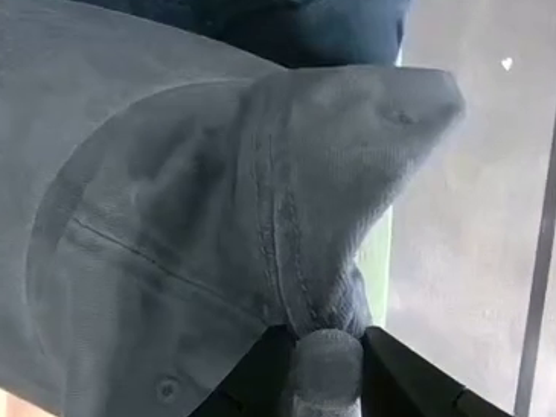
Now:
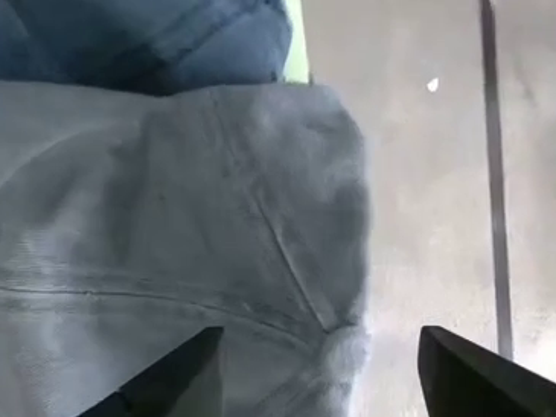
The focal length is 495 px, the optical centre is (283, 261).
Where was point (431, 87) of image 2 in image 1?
[505, 65]
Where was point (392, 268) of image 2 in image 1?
[429, 247]
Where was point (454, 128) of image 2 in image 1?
[521, 112]
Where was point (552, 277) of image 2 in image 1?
out of view
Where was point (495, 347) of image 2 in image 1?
[521, 344]
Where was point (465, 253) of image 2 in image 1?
[507, 244]
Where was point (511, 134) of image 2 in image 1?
out of view
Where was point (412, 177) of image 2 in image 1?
[467, 156]
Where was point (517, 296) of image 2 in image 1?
[553, 296]
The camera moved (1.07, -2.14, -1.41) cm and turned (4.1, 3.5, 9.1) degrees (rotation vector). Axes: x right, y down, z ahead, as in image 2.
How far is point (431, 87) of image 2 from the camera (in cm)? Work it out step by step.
In image 1: (505, 65)
Lens distortion: small
Corrected for the turn = (505, 65) rotated by (-4.1, -3.5, -9.1) degrees = (435, 80)
Parallax in y = 80 − 87 = -7 px, too small to triangulate
Depth ≈ 167.5 cm
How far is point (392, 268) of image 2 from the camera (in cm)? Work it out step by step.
In image 1: (429, 247)
Lens distortion: small
Corrected for the turn = (429, 247) rotated by (-4.1, -3.5, -9.1) degrees = (395, 262)
Parallax in y = 262 − 268 = -6 px, too small to triangulate
Depth ≈ 154.5 cm
